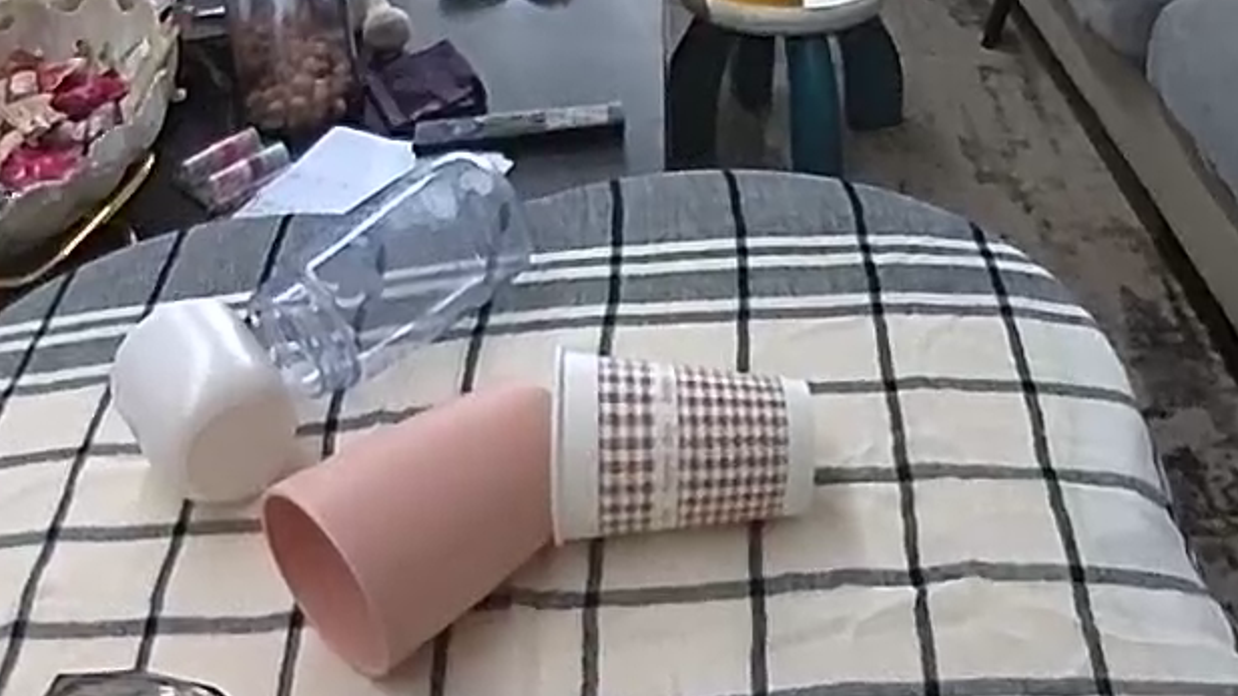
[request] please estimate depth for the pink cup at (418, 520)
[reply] About 38.3 cm.
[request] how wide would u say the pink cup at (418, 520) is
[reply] About 6.5 cm.
